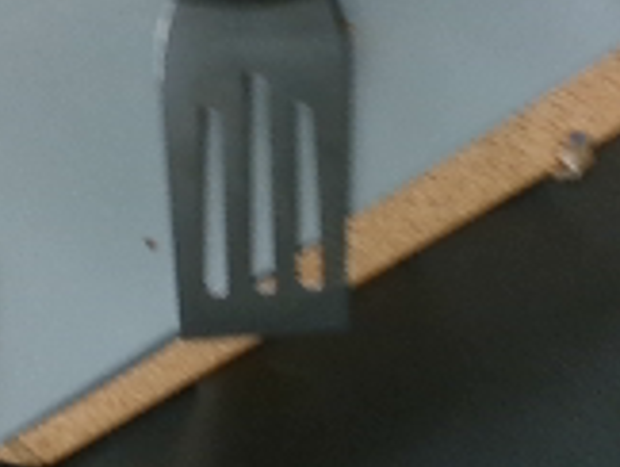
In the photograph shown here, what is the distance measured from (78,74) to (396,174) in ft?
0.25

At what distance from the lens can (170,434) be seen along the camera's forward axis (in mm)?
556

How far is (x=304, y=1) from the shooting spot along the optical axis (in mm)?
251

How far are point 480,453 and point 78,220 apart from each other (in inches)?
8.20

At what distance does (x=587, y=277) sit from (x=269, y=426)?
0.15 metres

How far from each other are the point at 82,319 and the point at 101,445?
31.3 cm

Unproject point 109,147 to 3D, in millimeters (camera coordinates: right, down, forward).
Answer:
(-46, -20, 266)

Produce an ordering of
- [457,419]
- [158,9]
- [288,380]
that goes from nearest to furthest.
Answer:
[158,9], [457,419], [288,380]

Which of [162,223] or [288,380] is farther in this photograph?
[288,380]

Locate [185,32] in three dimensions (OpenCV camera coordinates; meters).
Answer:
(-0.027, -0.044, 0.254)

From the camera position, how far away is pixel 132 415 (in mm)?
585

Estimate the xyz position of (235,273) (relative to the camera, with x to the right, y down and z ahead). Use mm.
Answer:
(-18, 10, 283)

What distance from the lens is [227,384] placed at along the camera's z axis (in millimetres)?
562

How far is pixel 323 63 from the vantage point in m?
0.26

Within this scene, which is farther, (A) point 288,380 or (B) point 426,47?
(A) point 288,380

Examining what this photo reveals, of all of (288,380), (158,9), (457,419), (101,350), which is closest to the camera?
(158,9)

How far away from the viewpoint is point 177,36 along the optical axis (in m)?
0.26

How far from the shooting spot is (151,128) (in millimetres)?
265

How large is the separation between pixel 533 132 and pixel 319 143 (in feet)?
0.94

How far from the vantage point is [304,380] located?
20.80 inches

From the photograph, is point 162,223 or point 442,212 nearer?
point 162,223

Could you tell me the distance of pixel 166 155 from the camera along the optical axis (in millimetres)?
267

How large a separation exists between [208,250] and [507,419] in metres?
0.19
